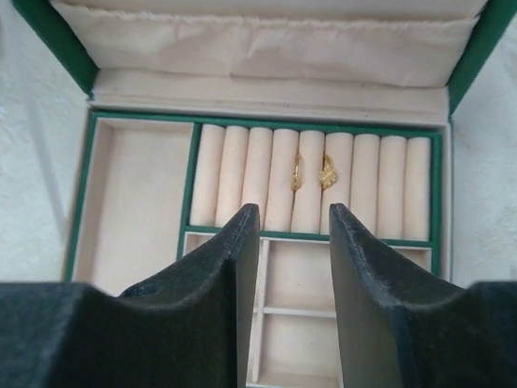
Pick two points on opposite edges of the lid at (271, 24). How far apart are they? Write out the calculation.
Real size ≈ 23.0 cm
Edges: (30, 24), (508, 24)
Size in the image = 508 - 30 = 478 px
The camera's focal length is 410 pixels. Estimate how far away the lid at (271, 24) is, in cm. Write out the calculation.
Distance = focal length * real size / size in the image = 410 * 23.0 / 478 = 19.7 cm
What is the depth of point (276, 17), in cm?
20.8
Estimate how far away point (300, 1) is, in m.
0.198
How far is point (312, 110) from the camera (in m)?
0.249
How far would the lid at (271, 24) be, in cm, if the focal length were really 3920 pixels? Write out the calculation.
Distance = focal length * real size / size in the image = 3920 * 23.0 / 478 = 188.6 cm
